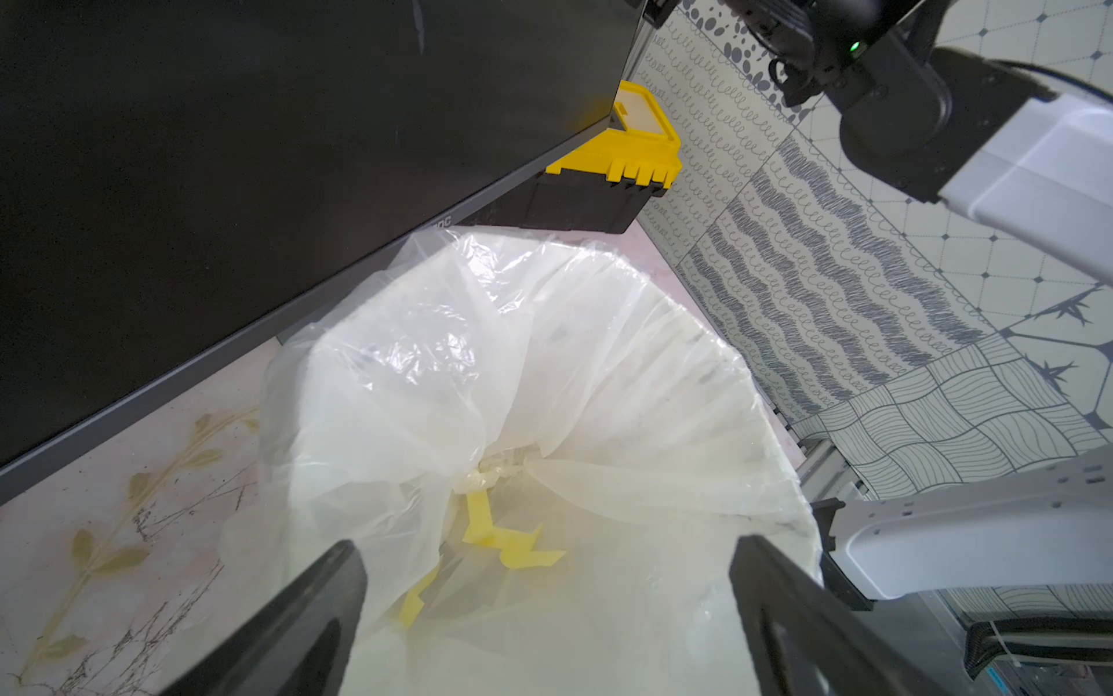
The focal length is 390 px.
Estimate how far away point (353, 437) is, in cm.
13.9
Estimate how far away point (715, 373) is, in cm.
23.0
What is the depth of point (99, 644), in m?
0.273
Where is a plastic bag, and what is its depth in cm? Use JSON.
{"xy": [508, 351], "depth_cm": 20.8}
